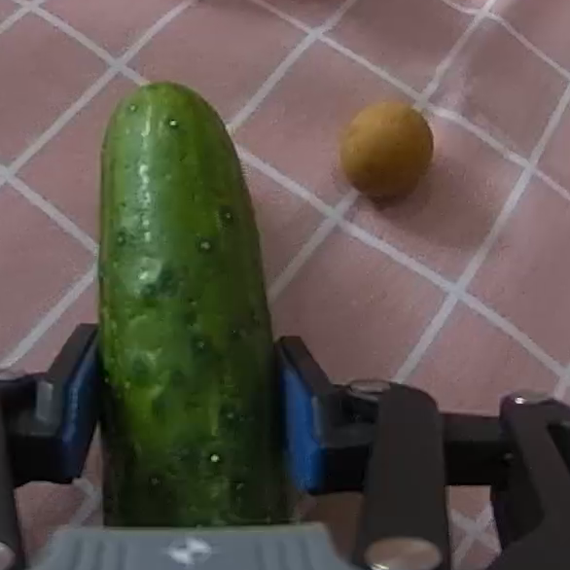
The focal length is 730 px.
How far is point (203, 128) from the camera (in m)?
0.154
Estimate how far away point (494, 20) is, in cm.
22.5
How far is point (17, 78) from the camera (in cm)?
21.5
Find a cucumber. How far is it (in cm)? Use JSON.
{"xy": [189, 422], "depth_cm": 11.6}
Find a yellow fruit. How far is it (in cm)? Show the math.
Position in the image: (388, 146)
Endpoints: (359, 190), (413, 109)
Size in the image = sqrt((413 - 359)**2 + (190 - 109)**2) = 97 px
Physical size ~ 2.6 cm
Depth = focal length * physical size / size in the image = 730 * 2.6 / 97 = 19.6 cm
